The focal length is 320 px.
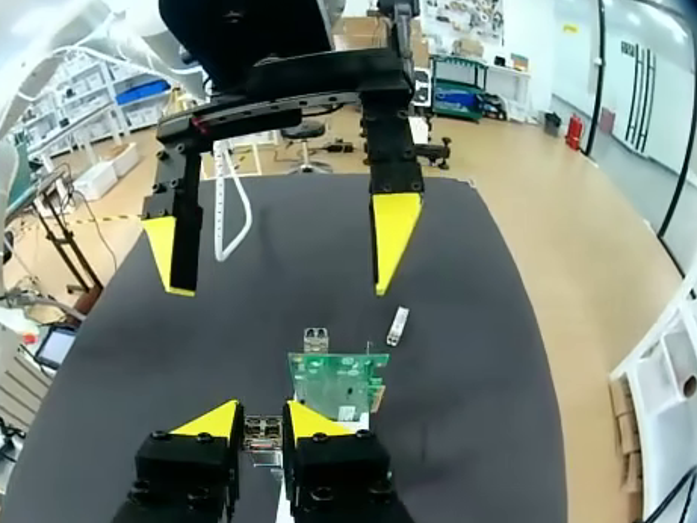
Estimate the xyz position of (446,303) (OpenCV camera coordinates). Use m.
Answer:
(0.133, 0.052, 0.412)

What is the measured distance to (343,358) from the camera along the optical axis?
0.199 m

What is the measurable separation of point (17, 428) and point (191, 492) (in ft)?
2.632

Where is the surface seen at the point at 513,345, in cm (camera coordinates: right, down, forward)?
(21.5, 9.8, 36.0)

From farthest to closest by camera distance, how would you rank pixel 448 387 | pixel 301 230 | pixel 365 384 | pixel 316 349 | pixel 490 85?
pixel 490 85
pixel 301 230
pixel 448 387
pixel 365 384
pixel 316 349

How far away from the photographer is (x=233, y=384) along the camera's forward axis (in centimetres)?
32.3

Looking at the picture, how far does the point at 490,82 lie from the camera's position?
3439mm

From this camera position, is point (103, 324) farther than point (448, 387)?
Yes

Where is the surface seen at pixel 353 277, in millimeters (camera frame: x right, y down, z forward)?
(6, 22, 447)

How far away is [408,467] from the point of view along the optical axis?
25.9 centimetres

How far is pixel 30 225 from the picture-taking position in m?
2.151

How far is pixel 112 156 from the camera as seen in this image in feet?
8.328

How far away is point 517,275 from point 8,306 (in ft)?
3.051

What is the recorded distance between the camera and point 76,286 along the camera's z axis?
1.407 m

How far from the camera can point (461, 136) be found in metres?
2.887

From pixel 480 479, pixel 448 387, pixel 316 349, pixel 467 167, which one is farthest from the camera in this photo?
pixel 467 167

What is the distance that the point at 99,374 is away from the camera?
0.312 metres

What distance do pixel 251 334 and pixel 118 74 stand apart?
4964 millimetres

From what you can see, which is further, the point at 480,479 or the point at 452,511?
the point at 480,479

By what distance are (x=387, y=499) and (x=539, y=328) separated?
39.5 centimetres

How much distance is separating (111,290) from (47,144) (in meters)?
2.785

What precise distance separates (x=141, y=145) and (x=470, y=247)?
4.171 metres

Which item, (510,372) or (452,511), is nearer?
(452,511)
